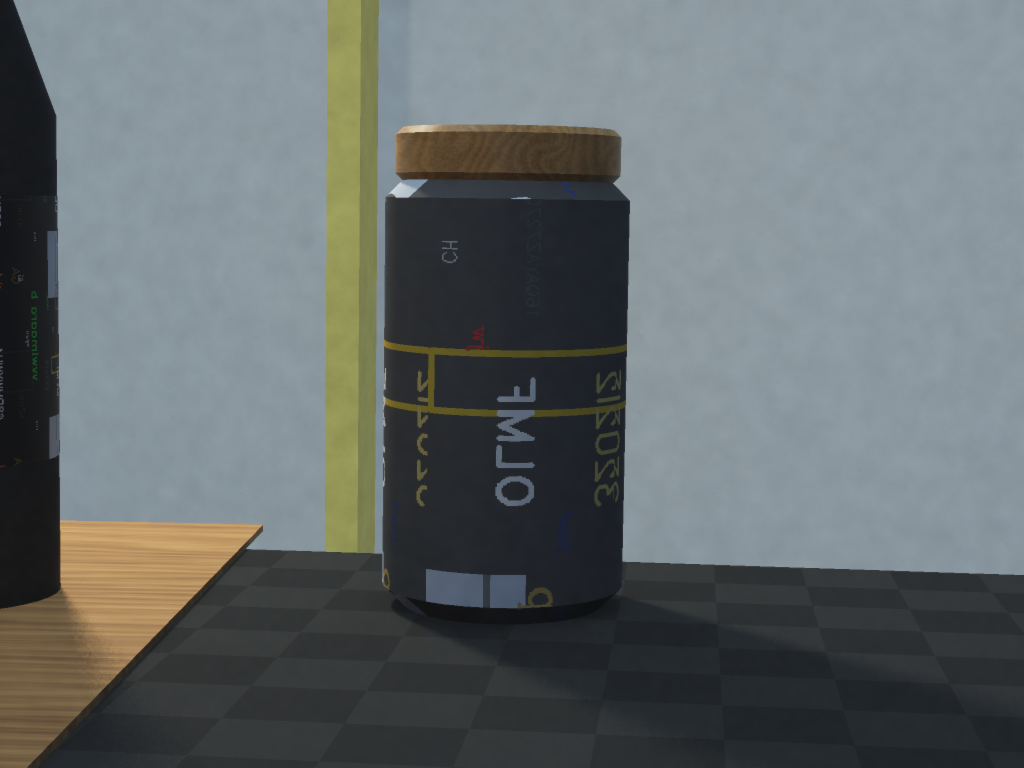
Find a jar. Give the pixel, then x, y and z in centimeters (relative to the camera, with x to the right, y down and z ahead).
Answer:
(505, 372), at (-0.2, -0.3, 49.8)

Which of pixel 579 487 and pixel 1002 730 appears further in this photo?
pixel 579 487

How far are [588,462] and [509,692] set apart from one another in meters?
0.090

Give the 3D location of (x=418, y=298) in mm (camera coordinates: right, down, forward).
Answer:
(-26, -24, 506)

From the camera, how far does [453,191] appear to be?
0.498 metres

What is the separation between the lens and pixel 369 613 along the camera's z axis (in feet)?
1.714

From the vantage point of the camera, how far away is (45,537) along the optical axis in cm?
52.3

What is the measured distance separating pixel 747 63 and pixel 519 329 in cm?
317.7

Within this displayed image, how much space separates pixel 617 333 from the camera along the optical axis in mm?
516

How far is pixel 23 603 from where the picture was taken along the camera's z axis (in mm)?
516

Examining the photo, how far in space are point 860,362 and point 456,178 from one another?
10.281 feet

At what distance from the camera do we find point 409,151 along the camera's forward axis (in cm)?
51.0

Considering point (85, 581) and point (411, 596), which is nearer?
point (411, 596)

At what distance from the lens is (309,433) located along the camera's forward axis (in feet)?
13.040

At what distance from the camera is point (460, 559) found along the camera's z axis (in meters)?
0.505

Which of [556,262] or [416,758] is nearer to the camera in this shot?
[416,758]

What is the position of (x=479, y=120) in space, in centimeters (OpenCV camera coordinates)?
(-6.7, -54.4, 377.9)

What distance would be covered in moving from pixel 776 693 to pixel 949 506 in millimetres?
3181
